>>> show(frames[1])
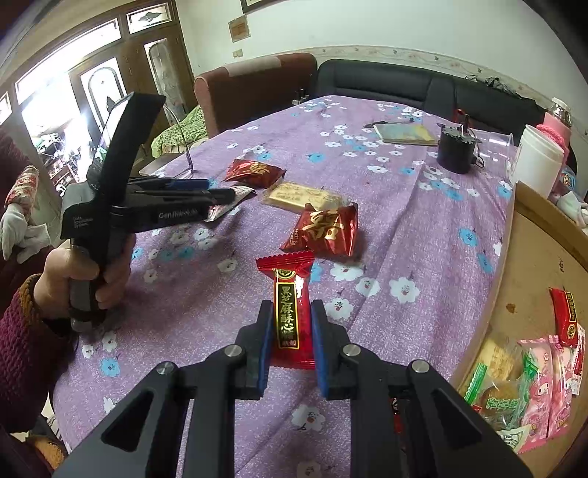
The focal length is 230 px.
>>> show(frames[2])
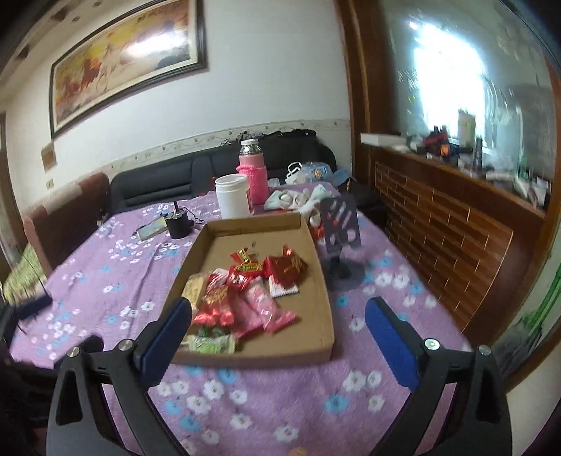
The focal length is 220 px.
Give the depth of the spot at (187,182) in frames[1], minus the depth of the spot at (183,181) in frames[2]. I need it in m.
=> -1.224m
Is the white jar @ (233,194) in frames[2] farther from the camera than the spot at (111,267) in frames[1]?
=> yes
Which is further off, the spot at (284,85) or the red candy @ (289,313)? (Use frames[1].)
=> the spot at (284,85)
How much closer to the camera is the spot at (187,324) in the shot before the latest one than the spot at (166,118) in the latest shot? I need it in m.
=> 1.267m
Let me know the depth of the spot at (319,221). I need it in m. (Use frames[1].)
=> approximately 0.183m
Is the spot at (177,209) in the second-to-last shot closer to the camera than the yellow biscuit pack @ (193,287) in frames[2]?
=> yes
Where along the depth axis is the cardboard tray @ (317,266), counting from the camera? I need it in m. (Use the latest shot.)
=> approximately 0.300m
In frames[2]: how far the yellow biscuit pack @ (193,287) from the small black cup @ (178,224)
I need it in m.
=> approximately 0.242m
